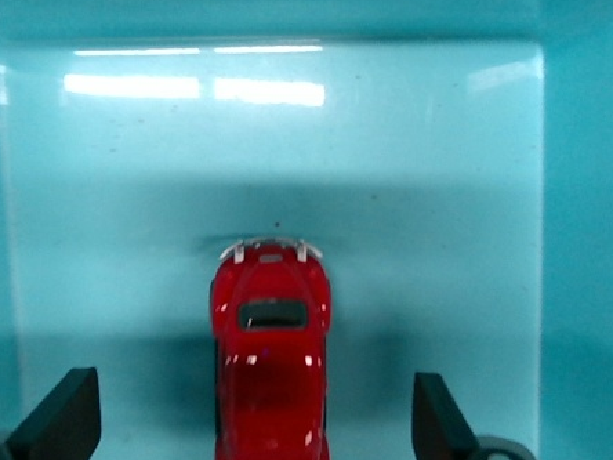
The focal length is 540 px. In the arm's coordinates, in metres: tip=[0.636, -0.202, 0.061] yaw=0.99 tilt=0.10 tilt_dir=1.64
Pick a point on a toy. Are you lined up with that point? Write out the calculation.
Toy: pixel (269, 292)
Spot straight below the gripper: (259, 359)
Gap right in the picture ≈ 0.005 m
Gap up in the picture ≈ 0.021 m
Picture right, in the arm's axes = (cos(yaw), sin(yaw)) = (cos(0.99), sin(0.99)) = (0.549, 0.836)
Picture up, in the arm's axes = (-sin(yaw), cos(yaw)) = (-0.836, 0.549)
Move = gap right × picture right + gap up × picture up = 0.005 × (0.549, 0.836) + 0.021 × (-0.836, 0.549) = (-0.015, 0.016) m
New position = tip + move = (0.636, -0.202) + (-0.015, 0.016) = (0.621, -0.186) m
Distance to move = √((-0.015)² + 0.016²) = 0.022 m
Lined up (within 0.02 m)? 0.022 ≥ 0.02, so no
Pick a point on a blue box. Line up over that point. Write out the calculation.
Blue box: pixel (472, 93)
Spot straight below the gripper: (259, 359)
Gap right in the picture ≈ 0.091 m
Gap up in the picture ≈ 0.097 m
Picture right, in the arm's axes = (cos(yaw), sin(yaw)) = (cos(0.99), sin(0.99)) = (0.549, 0.836)
Picture up, in the arm's axes = (-sin(yaw), cos(yaw)) = (-0.836, 0.549)
Move = gap right × picture right + gap up × picture up = 0.091 × (0.549, 0.836) + 0.097 × (-0.836, 0.549) = (-0.031, 0.129) m
New position = tip + move = (0.636, -0.202) + (-0.031, 0.129) = (0.605, -0.073) m
Distance to move = √((-0.031)² + 0.129²) = 0.133 m
Lined up to begin with (within 0.02 m)? 0.133 ≥ 0.02, so no
